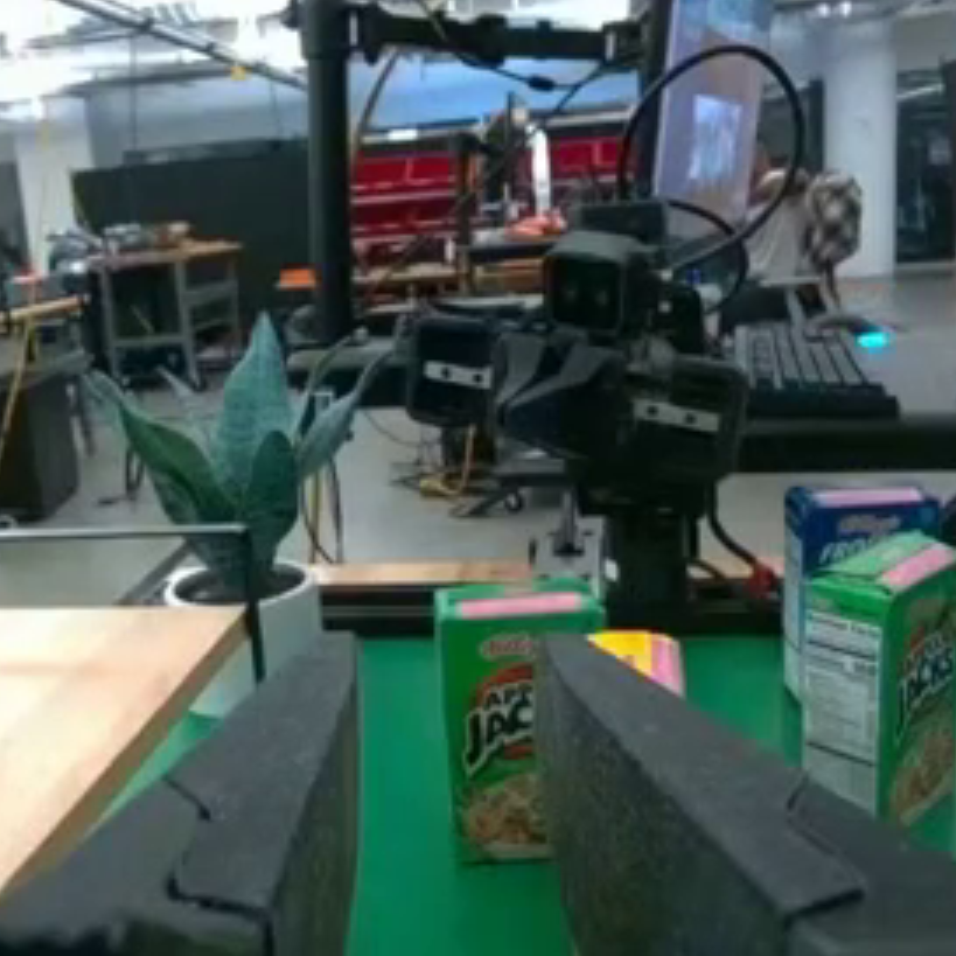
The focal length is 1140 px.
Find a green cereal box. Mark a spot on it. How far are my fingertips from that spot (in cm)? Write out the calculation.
Where the fingertips would meet: at (451, 683), depth ~ 11.0 cm
Green cereal box: at (495, 618), depth ~ 49.6 cm
Ahead = object depth - fingertip depth = 49.6 - 11.0 = 38.6 cm
Right of the fingertips ~ 5.5 cm
Down from the fingertips ~ 3.9 cm
Total distance = sqrt(ahead**2 + right**2 + down**2) = sqrt(38.6**2 + 5.5**2 + 3.9**2) = 39.2 cm
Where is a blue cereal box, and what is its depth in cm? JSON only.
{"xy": [838, 520], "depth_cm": 61.7}
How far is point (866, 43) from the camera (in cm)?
488.6
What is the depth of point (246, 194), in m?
5.653
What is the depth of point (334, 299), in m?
1.312
